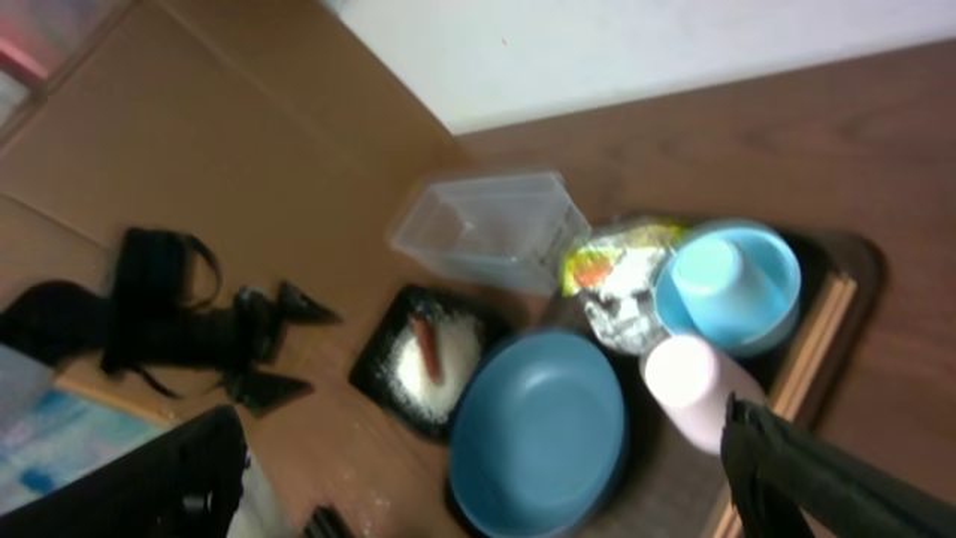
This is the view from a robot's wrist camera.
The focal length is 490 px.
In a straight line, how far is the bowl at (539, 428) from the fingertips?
17.6 in, roughly.

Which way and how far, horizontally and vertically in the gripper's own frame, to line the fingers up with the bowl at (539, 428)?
You'd move 2.7 in to the right and 11.7 in down.

